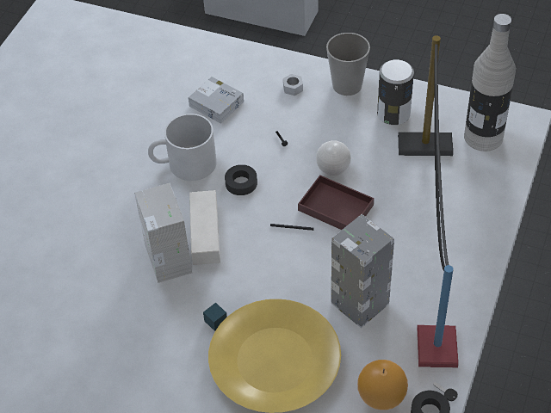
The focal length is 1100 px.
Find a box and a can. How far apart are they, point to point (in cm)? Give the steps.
Box: pixel (164, 232), depth ≈ 186.5 cm
Can: pixel (395, 92), depth ≈ 211.6 cm
Gap across the image ≈ 49.5 cm
Depth gap = 211.6 - 186.5 = 25.1 cm
Total distance = √(gap across the image² + depth gap²) = √(49.5² + 25.1²) = 55.5 cm
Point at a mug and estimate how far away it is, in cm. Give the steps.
Position in the image: (188, 137)
Edges: (165, 127), (213, 168)
Span in the image = √((213 - 165)² + (168 - 127)²) = 63 px
Actual span ≈ 12.0 cm
Depth = focal length · actual span / span in the image = 1100 · 12.0 / 63 = 209.5 cm
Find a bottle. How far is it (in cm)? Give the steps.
Position in the image: (491, 90)
Edges: (472, 79), (512, 85)
Span in the image = √((512 - 472)² + (85 - 79)²) = 40 px
Actual span ≈ 7.5 cm
Depth = focal length · actual span / span in the image = 1100 · 7.5 / 40 = 206.2 cm
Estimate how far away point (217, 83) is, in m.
2.24
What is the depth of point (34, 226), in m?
2.06
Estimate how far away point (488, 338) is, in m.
2.84
